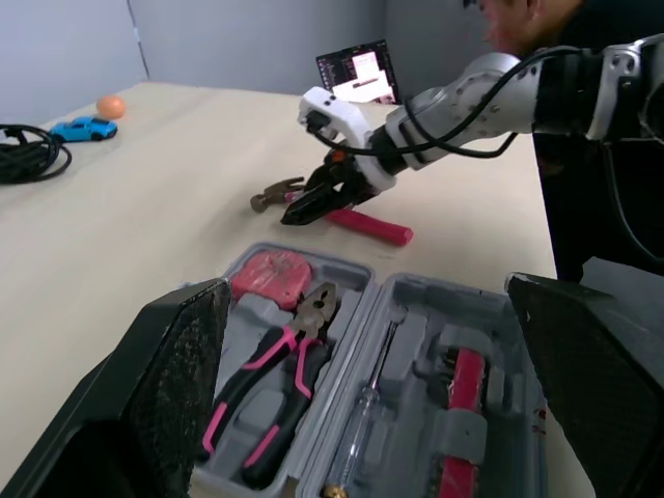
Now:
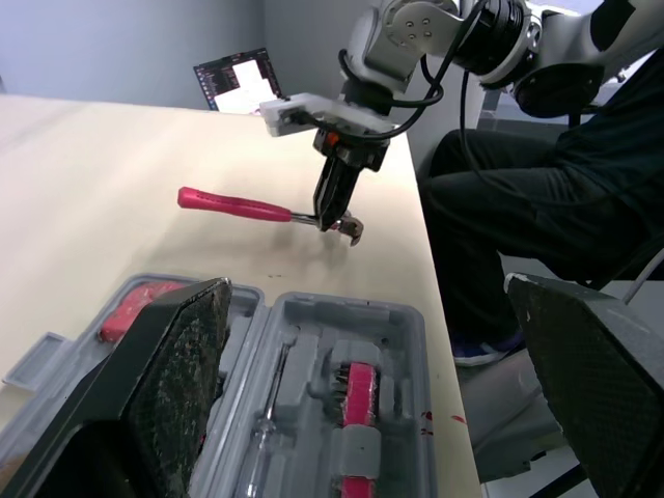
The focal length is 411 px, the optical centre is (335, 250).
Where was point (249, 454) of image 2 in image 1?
[353, 418]
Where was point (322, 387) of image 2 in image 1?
[427, 368]
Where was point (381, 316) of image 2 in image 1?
[493, 308]
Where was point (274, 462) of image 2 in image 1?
[376, 430]
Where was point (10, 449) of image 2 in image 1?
hidden
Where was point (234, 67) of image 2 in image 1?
[354, 59]
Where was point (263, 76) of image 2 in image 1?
[380, 67]
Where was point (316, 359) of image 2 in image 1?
[424, 340]
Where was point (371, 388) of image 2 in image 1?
[480, 376]
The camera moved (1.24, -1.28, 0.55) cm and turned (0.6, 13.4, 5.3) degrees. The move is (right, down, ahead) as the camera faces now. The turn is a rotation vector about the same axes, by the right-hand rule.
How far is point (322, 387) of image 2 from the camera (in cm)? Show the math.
Same point in image 1: (427, 368)
Lens distortion: small
Without the rotation = (427, 368) rotated by (-0.6, -13.4, -5.3) degrees = (340, 365)
Disparity in y = 365 - 387 = -22 px
Pixels from centre = 365 - 250 = 115 px
Depth = (focal length * move down - pixels from centre * move ahead) / disparity = (411 * (-1.28) - 115 * 0.55) / (-22) = (-526.08 - 63.25) / (-22) = -589.33 / (-22) = 26.8 cm
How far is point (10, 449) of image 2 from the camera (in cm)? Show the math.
Same point in image 1: hidden, so can't triangulate
Estimated depth ≈ 21.4 cm
